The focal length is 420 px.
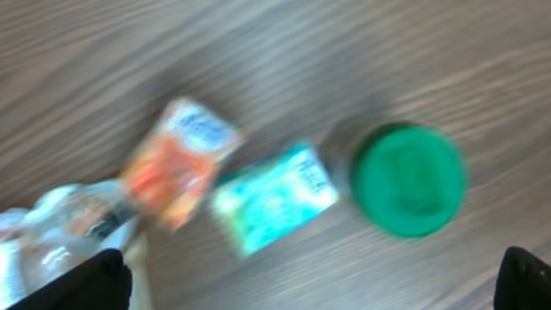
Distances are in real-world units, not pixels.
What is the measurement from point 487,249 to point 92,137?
1.044 feet

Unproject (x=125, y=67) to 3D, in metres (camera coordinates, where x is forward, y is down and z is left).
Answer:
(0.286, -0.061, 0.103)

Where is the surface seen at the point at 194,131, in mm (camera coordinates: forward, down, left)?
(268, -16, 51)

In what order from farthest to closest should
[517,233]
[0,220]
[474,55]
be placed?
[517,233], [474,55], [0,220]

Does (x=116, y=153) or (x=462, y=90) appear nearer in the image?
(x=116, y=153)

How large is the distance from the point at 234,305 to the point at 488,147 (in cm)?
23.4

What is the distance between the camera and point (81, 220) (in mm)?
279

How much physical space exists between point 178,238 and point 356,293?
0.145 meters

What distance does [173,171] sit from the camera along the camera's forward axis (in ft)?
0.893

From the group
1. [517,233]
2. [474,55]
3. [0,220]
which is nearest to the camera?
[0,220]

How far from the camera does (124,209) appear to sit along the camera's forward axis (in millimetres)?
286

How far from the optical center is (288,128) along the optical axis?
305 mm

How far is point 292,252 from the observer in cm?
32.2

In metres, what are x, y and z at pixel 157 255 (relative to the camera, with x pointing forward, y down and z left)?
(0.310, 0.072, 0.085)

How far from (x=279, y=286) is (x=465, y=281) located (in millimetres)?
155

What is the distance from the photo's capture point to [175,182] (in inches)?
10.76

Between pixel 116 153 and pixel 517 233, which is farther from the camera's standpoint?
pixel 517 233

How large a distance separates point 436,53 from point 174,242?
0.242m

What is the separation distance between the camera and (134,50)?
285 millimetres

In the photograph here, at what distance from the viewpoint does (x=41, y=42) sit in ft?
0.912

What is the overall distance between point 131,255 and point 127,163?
6.7 centimetres

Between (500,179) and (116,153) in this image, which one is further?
(500,179)

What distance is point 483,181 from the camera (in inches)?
13.00
